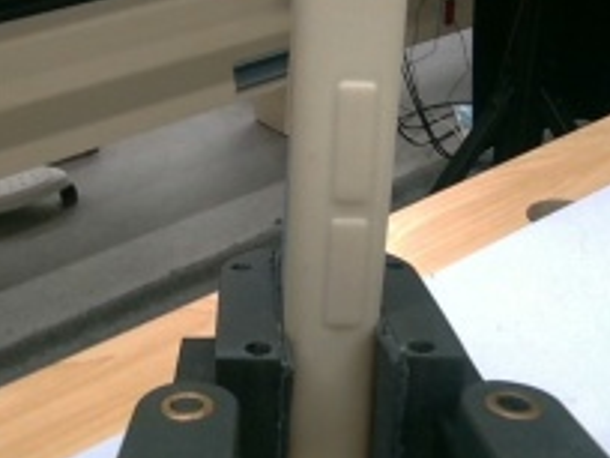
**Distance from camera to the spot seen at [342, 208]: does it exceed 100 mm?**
no

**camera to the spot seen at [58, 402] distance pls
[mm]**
359 mm

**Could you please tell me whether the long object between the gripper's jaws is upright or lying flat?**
It is upright.

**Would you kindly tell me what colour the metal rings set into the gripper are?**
The rings are a brassy gold colour.

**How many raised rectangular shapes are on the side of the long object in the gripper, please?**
Two raised shapes.

